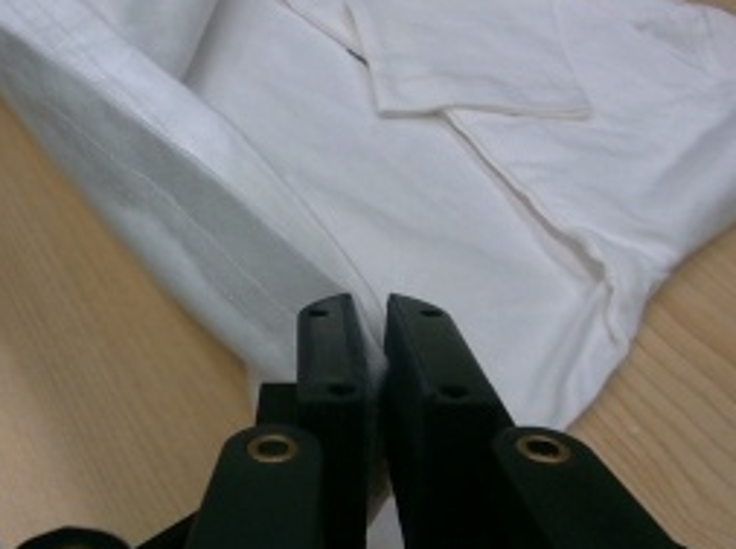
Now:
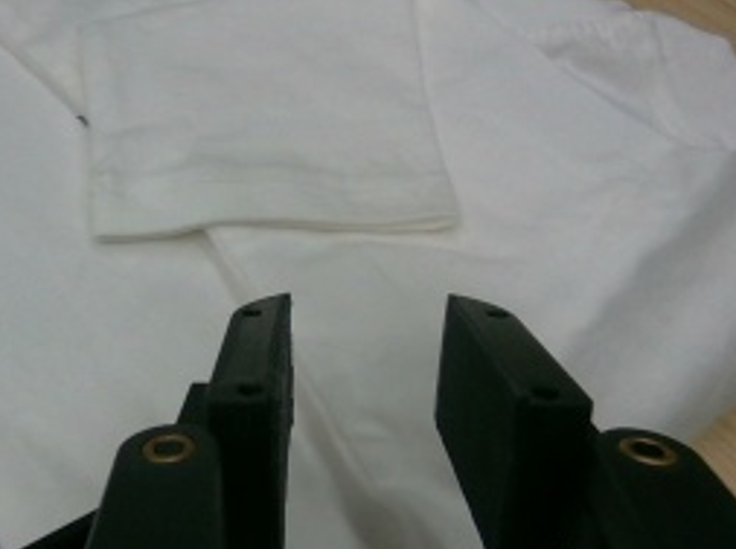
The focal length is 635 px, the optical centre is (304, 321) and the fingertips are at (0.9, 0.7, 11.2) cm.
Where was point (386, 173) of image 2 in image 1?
[545, 87]
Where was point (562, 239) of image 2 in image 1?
[653, 125]
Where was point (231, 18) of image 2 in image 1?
out of view
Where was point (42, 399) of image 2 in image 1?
[367, 186]
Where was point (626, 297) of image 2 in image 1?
[692, 151]
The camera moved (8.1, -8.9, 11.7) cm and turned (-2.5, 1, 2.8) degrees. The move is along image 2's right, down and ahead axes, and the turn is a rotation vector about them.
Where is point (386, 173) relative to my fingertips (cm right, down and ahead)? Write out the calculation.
In image 1: (545, 87)
Lens distortion: small
With the camera's turn undone = (545, 87) rotated by (2.5, -1, -2.8) degrees = (524, 45)
Disparity in x = 524 − 386 = 138 px
Pixels from centre = 524 − 304 = 220 px
Depth = (focal length × move right − pixels from centre × move ahead) / disparity = (635 × 8.1 − 220 × 11.7) / 138 = (5143.5 − 2574) / 138 = 2569.5 / 138 = 18.6 cm
Right of the camera = (x − centre x) × depth / focal length = (386 − 304) × 18.6 / 635 = 2.4 cm
Down from the camera = (y − centre y) × depth / focal length = (173 − 321) × 18.6 / 635 = -4.3 cm
From the fingertips = (right, down, depth) − fingertips = (2.4, -4.3, 18.6) − (0.9, 0.7, 11.2) = (1.5, -5.0, 7.4) cm
Between the fingers? no
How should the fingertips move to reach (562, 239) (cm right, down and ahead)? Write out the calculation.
In image 1: (653, 125)
Lens distortion: small
With the camera's turn undone = (653, 125) rotated by (2.5, -1, -2.8) degrees = (633, 79)
Disparity in y = 79 − 239 = -160 px
Pixels from centre = 79 − 321 = -242 px
Depth = (focal length × move down − pixels from centre × move ahead) / disparity = (635 × (-8.9) − (-242) × 11.7) / (-160) = (-5651.5 − (-2831.4)) / (-160) = -2820.1 / (-160) = 17.6 cm
Right of the camera = (x − centre x) × depth / focal length = (562 − 304) × 17.6 / 635 = 7.2 cm
Down from the camera = (y − centre y) × depth / focal length = (239 − 321) × 17.6 / 635 = -2.3 cm
From the fingertips = (right, down, depth) − fingertips = (7.2, -2.3, 17.6) − (0.9, 0.7, 11.2) = (6.3, -3.0, 6.4) cm
Between the fingers? no
